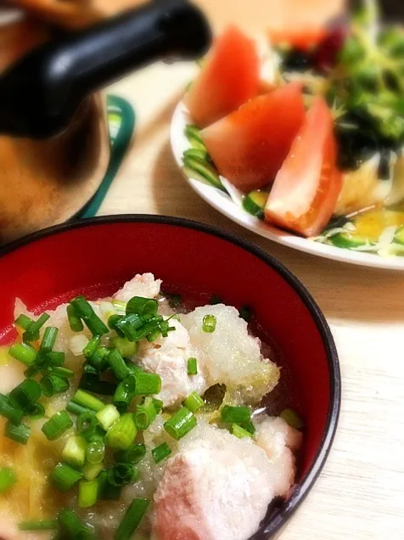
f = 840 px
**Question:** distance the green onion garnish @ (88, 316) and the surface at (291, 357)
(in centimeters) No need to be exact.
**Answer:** ~7 centimeters

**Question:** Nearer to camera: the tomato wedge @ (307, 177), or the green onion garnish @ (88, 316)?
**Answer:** the green onion garnish

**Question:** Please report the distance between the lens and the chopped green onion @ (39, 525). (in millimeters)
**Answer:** ~228 millimeters

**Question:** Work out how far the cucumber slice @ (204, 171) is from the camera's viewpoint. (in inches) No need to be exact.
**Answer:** ~13 inches

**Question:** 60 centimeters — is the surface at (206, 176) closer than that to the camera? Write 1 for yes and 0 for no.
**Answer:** 1

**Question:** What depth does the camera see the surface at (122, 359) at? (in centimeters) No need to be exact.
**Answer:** ~25 centimeters

